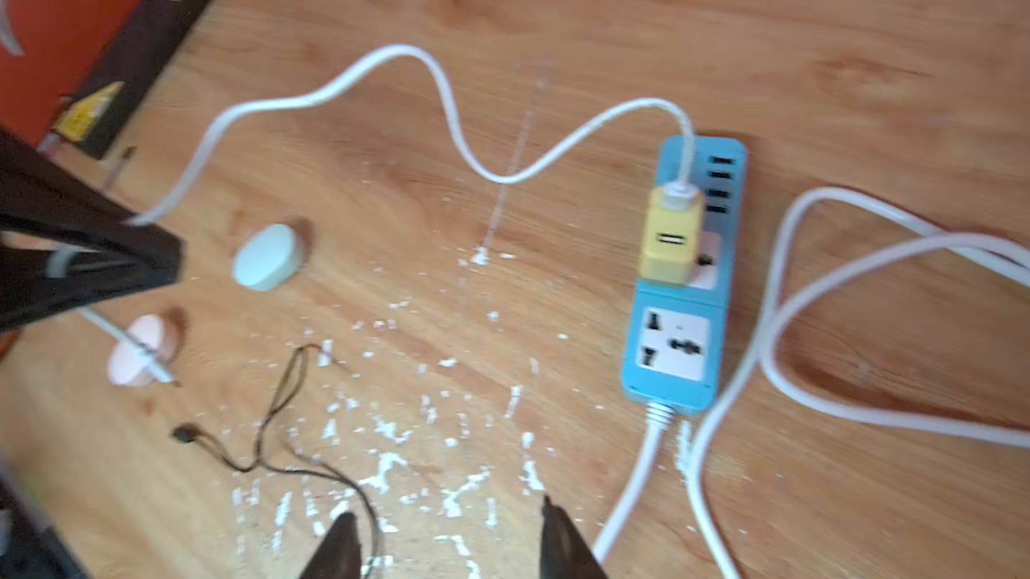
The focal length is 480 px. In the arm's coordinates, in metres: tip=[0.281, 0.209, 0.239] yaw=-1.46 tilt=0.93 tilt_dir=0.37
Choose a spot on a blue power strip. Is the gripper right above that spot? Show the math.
Blue power strip: at (671, 368)
Going straight down, the gripper lands at: (574, 508)
Gap right in the picture ≈ 0.063 m
Gap up in the picture ≈ 0.068 m
Picture right, in the arm's axes = (cos(yaw), sin(yaw)) = (cos(-1.46), sin(-1.46)) = (0.111, -0.994)
Picture up, in the arm's axes = (-sin(yaw), cos(yaw)) = (0.994, 0.111)
Move = gap right × picture right + gap up × picture up = 0.063 × (0.111, -0.994) + 0.068 × (0.994, 0.111) = (0.075, -0.055) m
Target = tip + move = (0.281, 0.209) + (0.075, -0.055) = (0.356, 0.154) m
Distance to move = √(0.075² + (-0.055)²) = 0.093 m
Lined up (within 0.02 m)? 0.093 ≥ 0.02, so no
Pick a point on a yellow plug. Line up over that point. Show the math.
Yellow plug: at (671, 227)
Going straight down, the gripper lands at: (574, 508)
Gap right in the picture ≈ 0.071 m
Gap up in the picture ≈ 0.136 m
Picture right, in the arm's axes = (cos(yaw), sin(yaw)) = (cos(-1.46), sin(-1.46)) = (0.111, -0.994)
Picture up, in the arm's axes = (-sin(yaw), cos(yaw)) = (0.994, 0.111)
Move = gap right × picture right + gap up × picture up = 0.071 × (0.111, -0.994) + 0.136 × (0.994, 0.111) = (0.143, -0.055) m
Target = tip + move = (0.281, 0.209) + (0.143, -0.055) = (0.424, 0.154) m
Distance to move = √(0.143² + (-0.055)²) = 0.153 m
Already lined up (within 0.02 m)? 0.153 ≥ 0.02, so no
